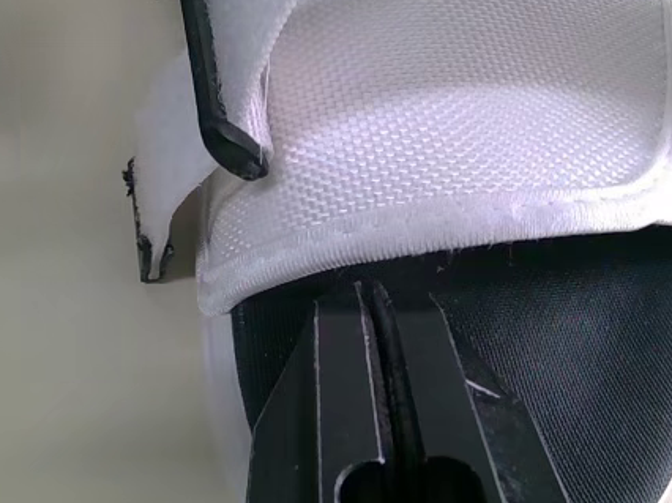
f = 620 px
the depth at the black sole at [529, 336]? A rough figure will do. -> Estimated at 4 in.
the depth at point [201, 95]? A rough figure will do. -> Estimated at 3 in.
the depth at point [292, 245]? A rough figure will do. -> Estimated at 4 in.
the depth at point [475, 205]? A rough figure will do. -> Estimated at 3 in.
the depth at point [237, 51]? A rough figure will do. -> Estimated at 3 in.
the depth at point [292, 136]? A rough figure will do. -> Estimated at 4 in.
